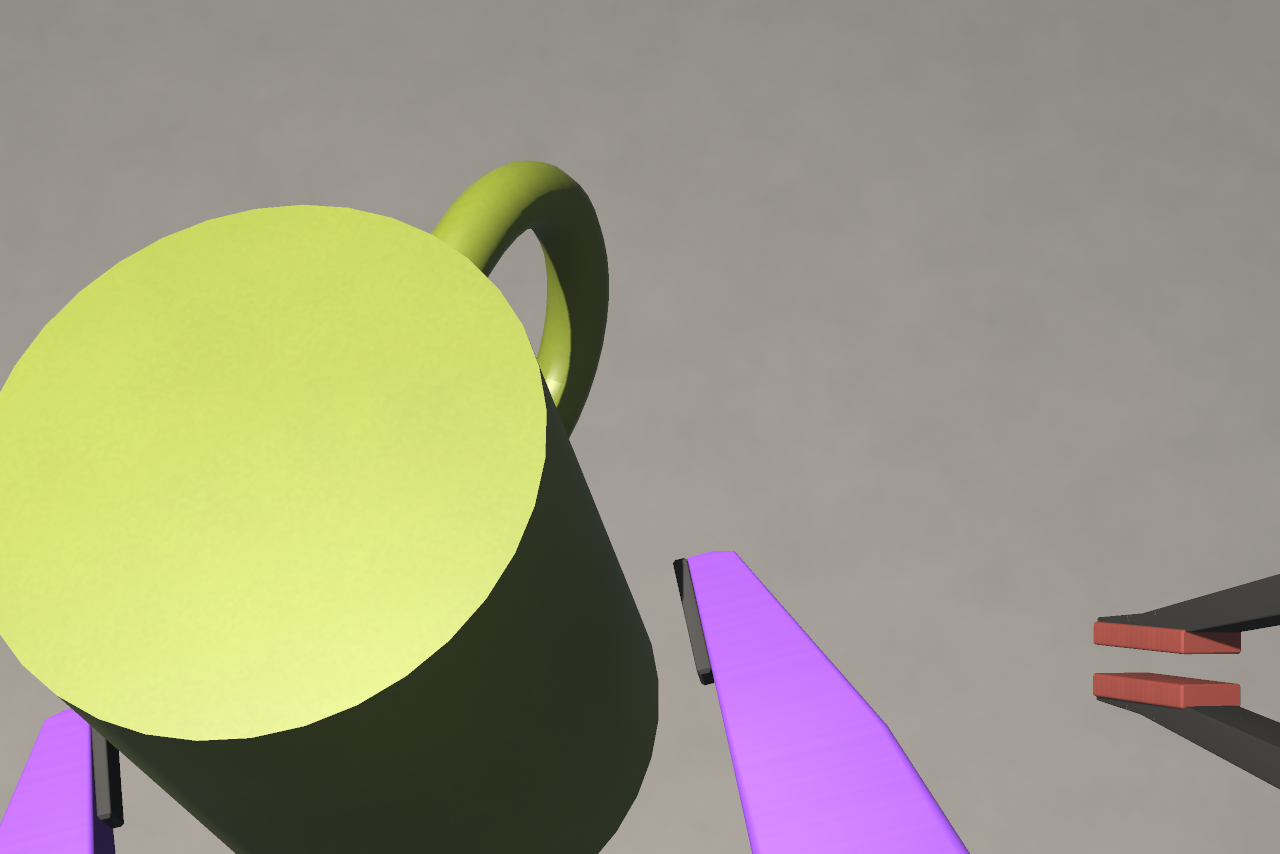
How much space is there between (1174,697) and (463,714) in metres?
0.312

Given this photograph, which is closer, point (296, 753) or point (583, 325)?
point (296, 753)

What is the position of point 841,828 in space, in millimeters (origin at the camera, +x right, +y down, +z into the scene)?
(25, 50, 261)

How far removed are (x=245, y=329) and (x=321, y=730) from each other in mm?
55

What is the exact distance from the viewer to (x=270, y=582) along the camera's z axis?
0.814ft

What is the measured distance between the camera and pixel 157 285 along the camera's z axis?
10.68 inches

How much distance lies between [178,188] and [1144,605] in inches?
31.61

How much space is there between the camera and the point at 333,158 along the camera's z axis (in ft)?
5.424

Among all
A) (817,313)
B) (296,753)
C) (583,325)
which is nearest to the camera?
(296,753)

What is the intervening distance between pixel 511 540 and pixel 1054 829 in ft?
4.002

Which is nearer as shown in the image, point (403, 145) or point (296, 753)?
point (296, 753)

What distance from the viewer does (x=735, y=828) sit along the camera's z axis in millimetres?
1403

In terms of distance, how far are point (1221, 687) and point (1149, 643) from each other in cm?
2.1

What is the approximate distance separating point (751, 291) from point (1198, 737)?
3.592 ft

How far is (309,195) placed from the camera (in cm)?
163.7

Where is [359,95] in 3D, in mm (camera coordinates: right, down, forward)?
(-226, -267, 1681)

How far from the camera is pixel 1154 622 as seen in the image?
21.06 inches

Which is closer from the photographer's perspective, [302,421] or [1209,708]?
[302,421]

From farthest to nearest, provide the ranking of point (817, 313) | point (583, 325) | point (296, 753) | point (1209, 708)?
point (817, 313) > point (1209, 708) > point (583, 325) > point (296, 753)

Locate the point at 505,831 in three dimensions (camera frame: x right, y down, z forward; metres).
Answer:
(-0.019, 0.056, 0.290)

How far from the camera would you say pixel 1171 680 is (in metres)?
0.535

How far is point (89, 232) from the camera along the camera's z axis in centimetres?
162.3

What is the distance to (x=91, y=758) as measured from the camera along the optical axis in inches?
11.34
